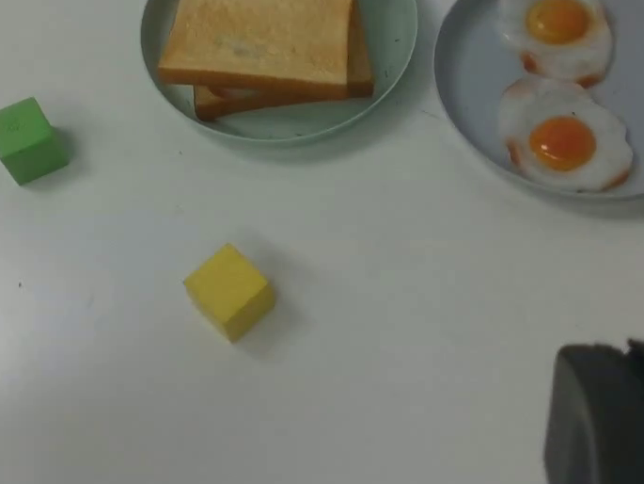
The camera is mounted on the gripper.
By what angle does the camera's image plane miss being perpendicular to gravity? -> Around 25°
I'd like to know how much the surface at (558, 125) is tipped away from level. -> Around 11°
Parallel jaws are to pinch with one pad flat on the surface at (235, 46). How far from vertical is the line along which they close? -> Around 4°
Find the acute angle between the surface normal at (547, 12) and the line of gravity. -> Around 7°
